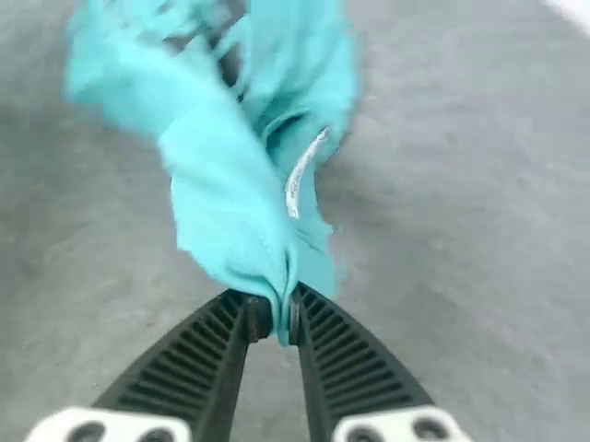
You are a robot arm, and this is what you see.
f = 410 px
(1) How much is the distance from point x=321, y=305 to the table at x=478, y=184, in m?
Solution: approx. 0.289 m
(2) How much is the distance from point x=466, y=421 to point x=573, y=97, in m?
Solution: approx. 0.313 m
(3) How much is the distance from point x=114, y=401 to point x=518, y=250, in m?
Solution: approx. 0.365 m
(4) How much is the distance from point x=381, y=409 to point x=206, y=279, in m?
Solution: approx. 0.238 m
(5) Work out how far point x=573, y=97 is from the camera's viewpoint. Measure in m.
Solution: approx. 0.396 m
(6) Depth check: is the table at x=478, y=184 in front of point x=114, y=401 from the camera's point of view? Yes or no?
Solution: no
